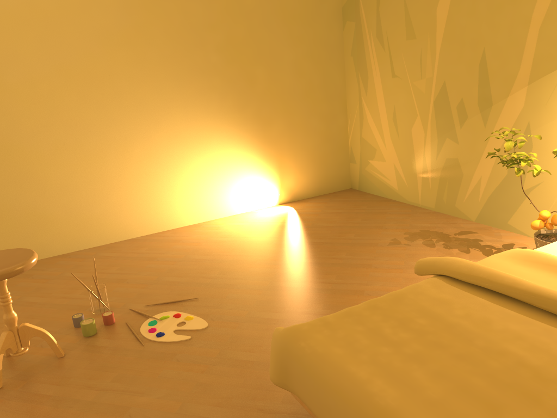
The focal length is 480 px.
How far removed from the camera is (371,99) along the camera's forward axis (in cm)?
457

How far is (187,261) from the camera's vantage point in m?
3.51

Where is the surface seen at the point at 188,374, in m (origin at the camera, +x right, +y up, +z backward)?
(-0.40, -0.74, -2.16)

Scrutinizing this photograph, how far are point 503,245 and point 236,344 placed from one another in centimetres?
199

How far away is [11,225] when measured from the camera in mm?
3702

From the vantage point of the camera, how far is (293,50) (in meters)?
4.52

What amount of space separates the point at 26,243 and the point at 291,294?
2.27 m

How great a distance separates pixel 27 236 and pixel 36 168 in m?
0.54

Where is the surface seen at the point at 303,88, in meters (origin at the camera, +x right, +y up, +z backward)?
(0.24, 1.16, -4.65)

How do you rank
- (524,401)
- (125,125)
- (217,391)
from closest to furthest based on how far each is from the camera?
1. (524,401)
2. (217,391)
3. (125,125)

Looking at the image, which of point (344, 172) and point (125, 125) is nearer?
point (125, 125)

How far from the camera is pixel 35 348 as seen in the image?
2502 mm

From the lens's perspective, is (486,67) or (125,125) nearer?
(486,67)

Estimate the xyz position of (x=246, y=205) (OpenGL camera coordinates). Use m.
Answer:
(-0.30, 0.03, -4.61)

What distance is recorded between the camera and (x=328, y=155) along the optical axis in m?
4.94

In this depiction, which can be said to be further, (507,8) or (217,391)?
(507,8)

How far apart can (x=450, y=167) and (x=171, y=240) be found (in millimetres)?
2348

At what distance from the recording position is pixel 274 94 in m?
4.52

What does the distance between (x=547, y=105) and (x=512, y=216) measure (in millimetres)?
811

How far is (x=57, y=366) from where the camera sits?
2318mm

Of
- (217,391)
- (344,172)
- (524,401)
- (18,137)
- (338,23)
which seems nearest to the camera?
(524,401)

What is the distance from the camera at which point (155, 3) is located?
3.87 metres

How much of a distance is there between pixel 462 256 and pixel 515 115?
104cm
